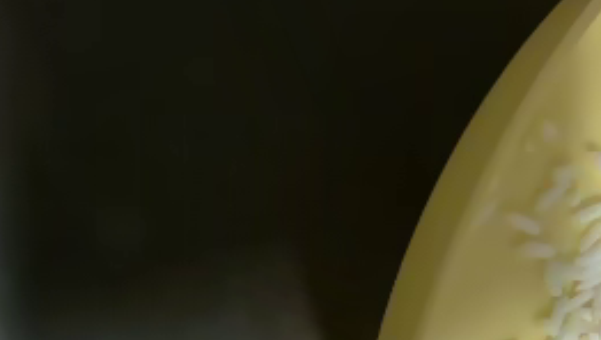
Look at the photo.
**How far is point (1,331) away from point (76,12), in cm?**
The distance is about 5.3 cm.

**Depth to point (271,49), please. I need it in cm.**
About 13.4 cm.

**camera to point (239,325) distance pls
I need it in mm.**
About 133 mm.

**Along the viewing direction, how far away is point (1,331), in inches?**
I'd say 4.8 in.

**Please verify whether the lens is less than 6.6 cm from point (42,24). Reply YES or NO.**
NO

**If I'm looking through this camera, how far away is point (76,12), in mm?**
Its depth is about 124 mm.

